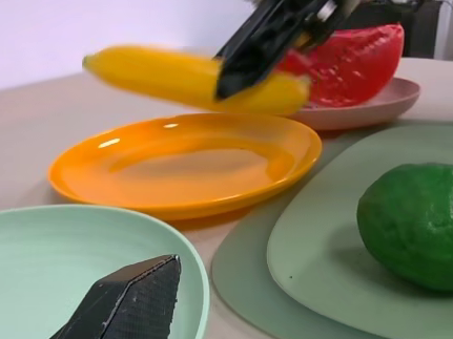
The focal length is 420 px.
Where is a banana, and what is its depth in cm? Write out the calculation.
Pixel: (182, 78)
Endpoints: (83, 60), (306, 102)
Apparent span = √((306 - 83)² + (102 - 60)²) = 227 px
Actual span ≈ 14.1 cm
Distance = focal length · actual span / apparent span = 420 · 14.1 / 227 = 26.1 cm
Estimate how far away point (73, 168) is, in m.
0.300
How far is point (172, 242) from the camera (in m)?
0.196
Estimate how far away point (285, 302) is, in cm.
18.3
